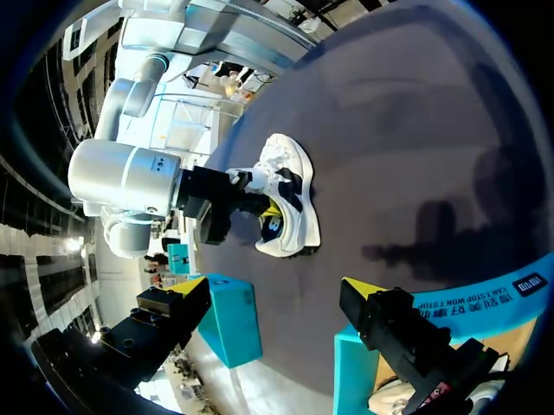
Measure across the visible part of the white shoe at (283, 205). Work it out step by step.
True size ≈ 22.2 cm
Opposite edges: (262, 148), (300, 250)
Size in the image = √((300 - 262)² + (250 - 148)²) = 109 px
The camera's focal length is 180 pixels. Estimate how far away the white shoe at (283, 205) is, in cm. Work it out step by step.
Distance from the camera = focal length · true size / size in the image = 180 · 22.2 / 109 = 36.7 cm
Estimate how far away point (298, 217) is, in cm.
34.6
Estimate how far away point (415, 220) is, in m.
0.22
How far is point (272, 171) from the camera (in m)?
0.36
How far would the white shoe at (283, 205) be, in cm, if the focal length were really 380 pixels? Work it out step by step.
Distance from the camera = focal length · true size / size in the image = 380 · 22.2 / 109 = 77.4 cm
